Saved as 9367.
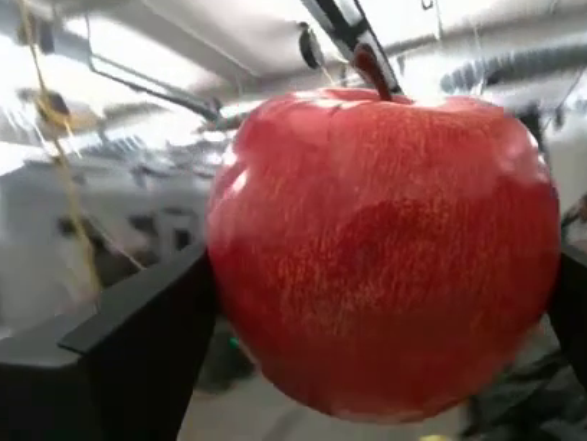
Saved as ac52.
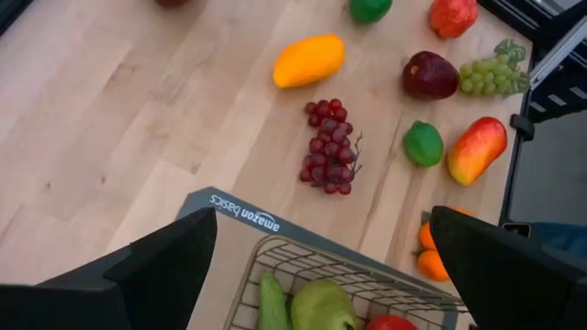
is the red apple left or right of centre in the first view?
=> right
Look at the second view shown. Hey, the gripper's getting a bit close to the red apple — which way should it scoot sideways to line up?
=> right
